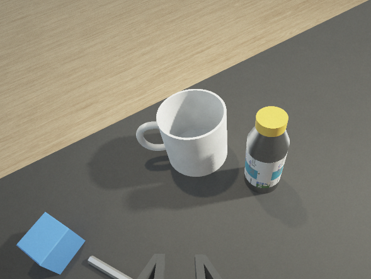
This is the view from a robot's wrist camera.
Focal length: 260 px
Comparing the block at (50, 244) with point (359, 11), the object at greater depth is point (359, 11).
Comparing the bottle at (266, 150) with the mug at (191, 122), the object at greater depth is the mug.
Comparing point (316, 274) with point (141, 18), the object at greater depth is point (141, 18).
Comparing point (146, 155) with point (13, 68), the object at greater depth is point (13, 68).
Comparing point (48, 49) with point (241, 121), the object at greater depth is point (48, 49).
